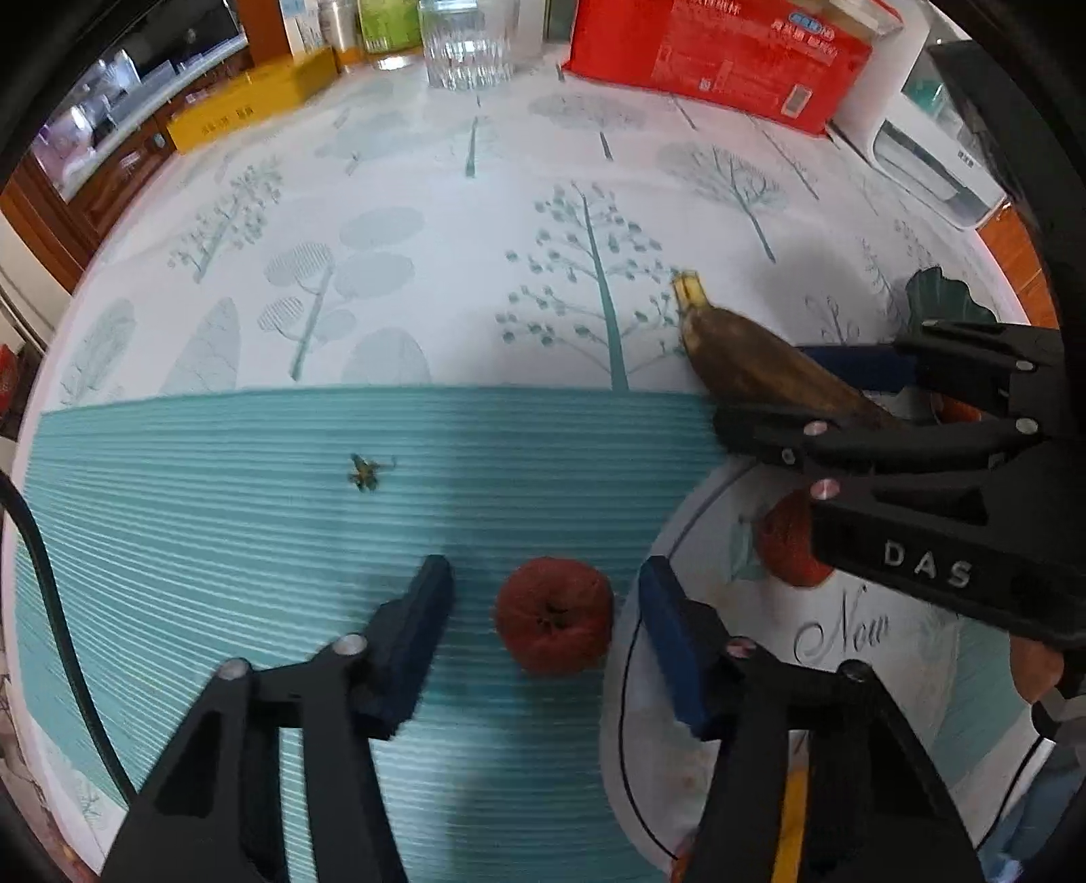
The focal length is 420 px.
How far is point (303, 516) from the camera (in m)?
0.128
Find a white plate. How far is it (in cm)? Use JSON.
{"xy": [658, 771], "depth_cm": 10.7}
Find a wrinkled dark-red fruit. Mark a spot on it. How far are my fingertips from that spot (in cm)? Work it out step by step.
Where the fingertips would meet: pixel (540, 569), depth ≈ 13.1 cm
Wrinkled dark-red fruit: pixel (552, 611), depth ≈ 9.9 cm
Ahead = object depth - fingertip depth = 9.9 - 13.1 = -3.2 cm
Right of the fingertips ≈ 0.3 cm
Down from the fingertips ≈ 0.2 cm
Distance = √(ahead² + right² + down²) = √((-3.2)² + 0.3² + 0.2²) = 3.2 cm
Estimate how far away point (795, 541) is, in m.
0.111
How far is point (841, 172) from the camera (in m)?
0.244
